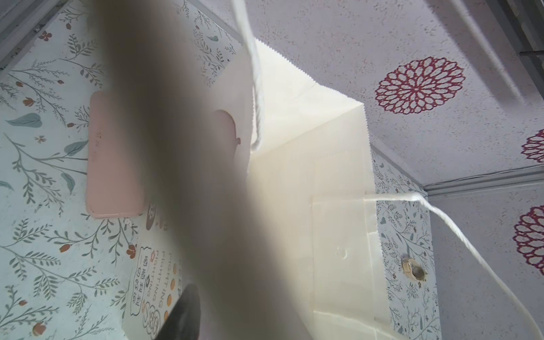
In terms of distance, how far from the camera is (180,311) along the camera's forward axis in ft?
0.237

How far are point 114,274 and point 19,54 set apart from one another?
311 millimetres

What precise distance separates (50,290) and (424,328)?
855mm

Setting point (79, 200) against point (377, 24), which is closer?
point (79, 200)

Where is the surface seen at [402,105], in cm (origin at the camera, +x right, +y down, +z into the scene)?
(33.9, -16.2, 66.8)

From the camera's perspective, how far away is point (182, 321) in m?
0.068

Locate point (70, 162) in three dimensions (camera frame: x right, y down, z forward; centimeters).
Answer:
(-26.8, -1.0, 26.1)

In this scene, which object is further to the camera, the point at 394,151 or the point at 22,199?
the point at 394,151

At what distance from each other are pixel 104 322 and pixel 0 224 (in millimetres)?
161

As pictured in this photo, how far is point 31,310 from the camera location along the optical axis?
8.25 inches

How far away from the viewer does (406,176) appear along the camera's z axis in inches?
35.23

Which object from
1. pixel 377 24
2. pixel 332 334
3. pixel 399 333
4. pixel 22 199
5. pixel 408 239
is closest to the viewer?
pixel 332 334

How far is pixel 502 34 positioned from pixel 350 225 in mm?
558

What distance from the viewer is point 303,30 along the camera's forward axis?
52.5 cm

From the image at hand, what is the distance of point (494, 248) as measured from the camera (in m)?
0.795

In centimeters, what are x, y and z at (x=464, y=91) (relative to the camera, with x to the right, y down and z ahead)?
(44.2, -17.2, 61.2)

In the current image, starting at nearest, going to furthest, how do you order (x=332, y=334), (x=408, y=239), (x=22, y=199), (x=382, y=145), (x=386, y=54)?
(x=332, y=334) < (x=22, y=199) < (x=386, y=54) < (x=408, y=239) < (x=382, y=145)

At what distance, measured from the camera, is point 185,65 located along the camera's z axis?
1.333 feet

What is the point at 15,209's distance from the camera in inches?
8.55

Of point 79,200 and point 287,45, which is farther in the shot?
point 287,45

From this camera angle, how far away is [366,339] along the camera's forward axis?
157 mm

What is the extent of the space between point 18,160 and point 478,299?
1.108 m

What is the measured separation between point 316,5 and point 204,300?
21.08 inches
